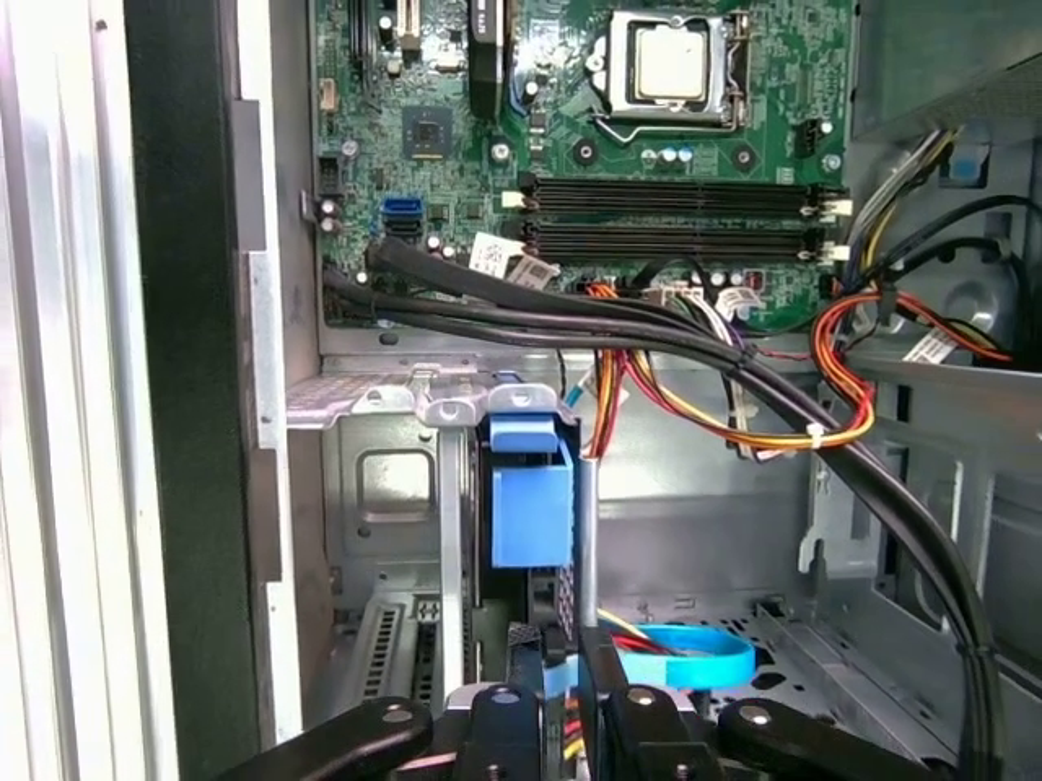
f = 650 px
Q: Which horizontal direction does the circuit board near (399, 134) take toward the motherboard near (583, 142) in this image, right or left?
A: right
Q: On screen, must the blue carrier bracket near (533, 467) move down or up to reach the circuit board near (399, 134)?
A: up
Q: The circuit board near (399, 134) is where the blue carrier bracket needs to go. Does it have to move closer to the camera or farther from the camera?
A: farther
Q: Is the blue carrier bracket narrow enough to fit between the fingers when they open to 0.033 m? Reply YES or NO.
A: YES
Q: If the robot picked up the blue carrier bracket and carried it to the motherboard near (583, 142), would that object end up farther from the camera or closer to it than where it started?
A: farther
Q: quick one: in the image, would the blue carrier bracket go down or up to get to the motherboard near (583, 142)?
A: up
